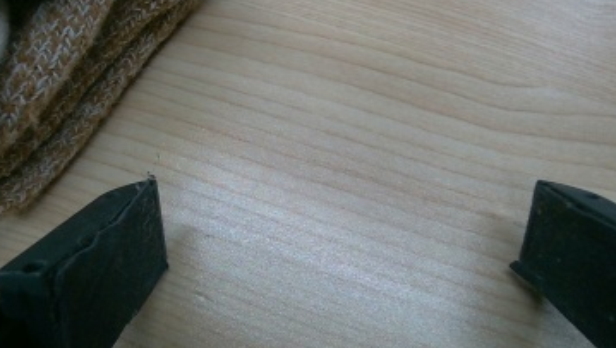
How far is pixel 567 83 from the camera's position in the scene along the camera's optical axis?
12.3 centimetres

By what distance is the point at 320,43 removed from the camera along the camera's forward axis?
0.424 ft

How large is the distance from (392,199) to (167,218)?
6.2 centimetres

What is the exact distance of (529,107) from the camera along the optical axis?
0.12 metres

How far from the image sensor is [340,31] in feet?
0.43

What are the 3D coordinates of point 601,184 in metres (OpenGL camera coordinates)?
(0.086, -0.003, -0.107)

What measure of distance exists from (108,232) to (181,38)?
8.8 centimetres

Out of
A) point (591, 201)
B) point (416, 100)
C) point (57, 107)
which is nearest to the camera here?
point (591, 201)

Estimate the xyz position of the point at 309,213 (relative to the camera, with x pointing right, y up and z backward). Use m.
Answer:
(0.000, -0.011, -0.102)

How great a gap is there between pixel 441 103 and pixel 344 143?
1.39 inches

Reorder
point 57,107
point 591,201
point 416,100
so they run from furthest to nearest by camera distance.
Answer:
point 416,100 → point 57,107 → point 591,201

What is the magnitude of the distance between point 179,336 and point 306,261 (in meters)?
0.04

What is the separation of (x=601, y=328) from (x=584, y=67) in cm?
9.6

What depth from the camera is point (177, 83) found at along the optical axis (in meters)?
0.12

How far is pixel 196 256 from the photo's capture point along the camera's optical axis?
0.10 m

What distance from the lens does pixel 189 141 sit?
11.1 centimetres

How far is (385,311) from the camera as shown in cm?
9.1

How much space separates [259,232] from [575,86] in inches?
4.46

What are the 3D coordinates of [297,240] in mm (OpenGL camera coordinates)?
(-3, -18, -99)

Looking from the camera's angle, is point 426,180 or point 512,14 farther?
point 512,14

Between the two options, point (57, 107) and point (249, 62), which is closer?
point (57, 107)

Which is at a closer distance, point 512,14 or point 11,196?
point 11,196

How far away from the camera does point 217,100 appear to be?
0.387 ft
